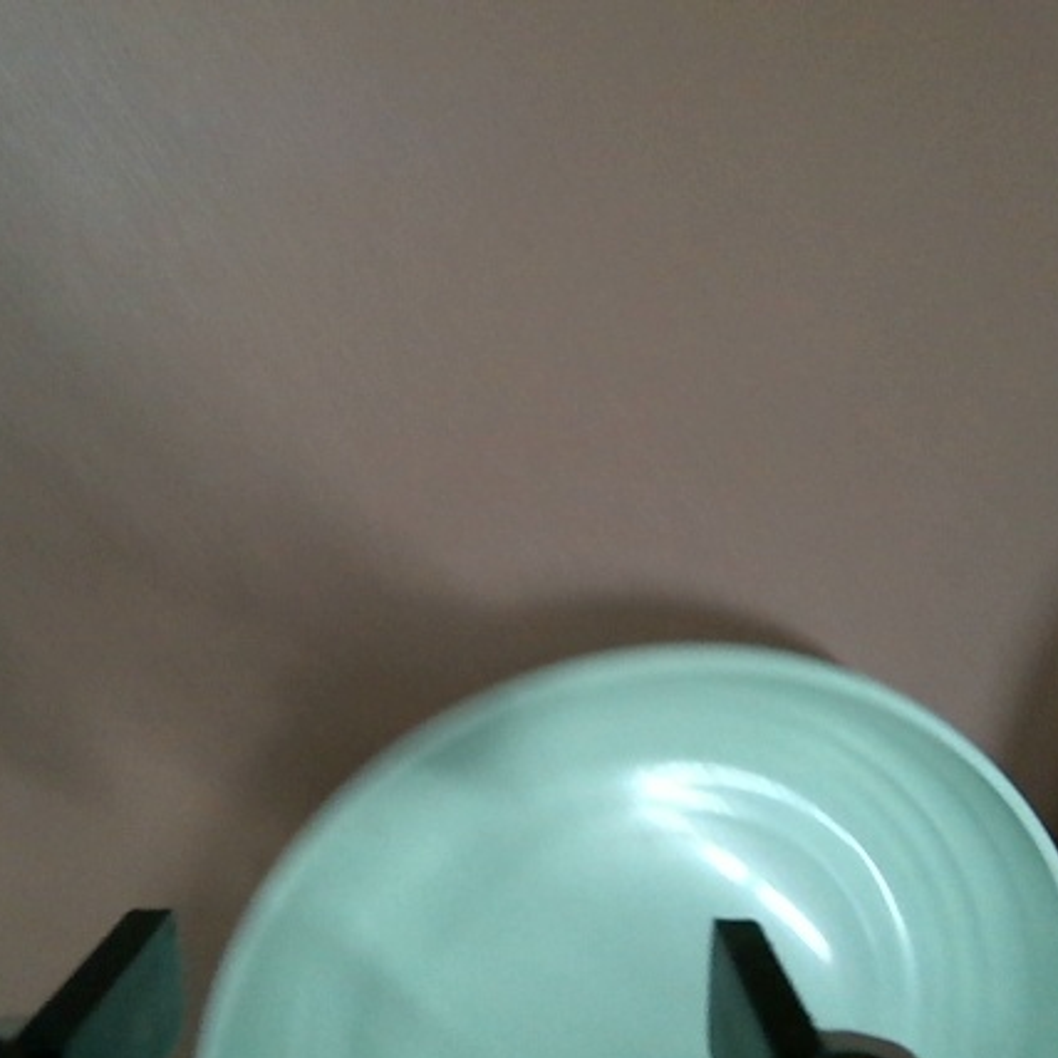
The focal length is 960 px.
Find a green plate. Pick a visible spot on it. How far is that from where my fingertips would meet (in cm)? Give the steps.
Where the fingertips would meet: at (445, 968), depth ~ 16.4 cm
Green plate: at (462, 979), depth ~ 21.9 cm
Ahead = object depth - fingertip depth = 21.9 - 16.4 = 5.5 cm
Right of the fingertips ~ 0.0 cm
Down from the fingertips ~ 2.3 cm
Distance = sqrt(ahead**2 + right**2 + down**2) = sqrt(5.5**2 + 0.0**2 + 2.3**2) = 6.0 cm
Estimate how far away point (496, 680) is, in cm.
21.7
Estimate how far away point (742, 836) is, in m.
0.22
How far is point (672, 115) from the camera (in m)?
0.20
